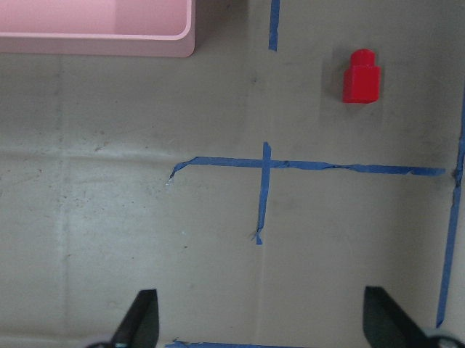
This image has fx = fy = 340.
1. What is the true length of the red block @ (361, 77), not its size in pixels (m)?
Approximately 0.062 meters
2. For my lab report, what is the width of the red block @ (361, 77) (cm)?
Approximately 4.1 centimeters
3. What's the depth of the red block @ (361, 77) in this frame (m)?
Approximately 0.372 meters
